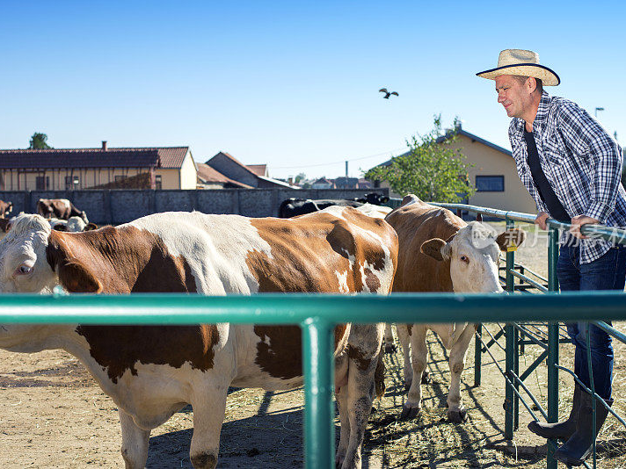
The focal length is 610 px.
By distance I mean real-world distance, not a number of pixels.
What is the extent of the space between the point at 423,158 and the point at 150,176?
2363 centimetres

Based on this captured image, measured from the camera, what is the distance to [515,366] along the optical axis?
4515 millimetres

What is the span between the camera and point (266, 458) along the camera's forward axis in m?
4.29

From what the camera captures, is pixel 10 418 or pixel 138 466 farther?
pixel 10 418

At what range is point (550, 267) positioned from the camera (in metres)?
3.44

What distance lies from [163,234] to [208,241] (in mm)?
252

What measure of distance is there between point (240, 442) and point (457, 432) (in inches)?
66.4

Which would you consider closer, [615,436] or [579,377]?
[579,377]

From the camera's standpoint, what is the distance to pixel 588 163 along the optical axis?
10.00 feet

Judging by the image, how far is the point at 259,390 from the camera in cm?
586

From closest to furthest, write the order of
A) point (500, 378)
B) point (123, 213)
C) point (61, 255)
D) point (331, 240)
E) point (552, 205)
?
1. point (61, 255)
2. point (552, 205)
3. point (331, 240)
4. point (500, 378)
5. point (123, 213)

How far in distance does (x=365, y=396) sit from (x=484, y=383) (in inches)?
92.7

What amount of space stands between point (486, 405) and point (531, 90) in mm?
3083

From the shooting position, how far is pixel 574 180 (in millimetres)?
3143

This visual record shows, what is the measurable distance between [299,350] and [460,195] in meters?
31.2

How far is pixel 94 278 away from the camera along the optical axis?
2.69m

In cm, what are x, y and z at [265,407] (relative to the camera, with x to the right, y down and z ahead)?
(-42, 154, 542)

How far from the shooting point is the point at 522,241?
4.67m

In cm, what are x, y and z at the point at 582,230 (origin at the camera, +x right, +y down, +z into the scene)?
(126, -2, 283)

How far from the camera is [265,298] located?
1.01 m

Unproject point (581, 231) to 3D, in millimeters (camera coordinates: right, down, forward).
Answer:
(1261, -14, 2846)

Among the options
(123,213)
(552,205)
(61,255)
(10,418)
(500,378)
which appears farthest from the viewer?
(123,213)

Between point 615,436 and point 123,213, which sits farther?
point 123,213
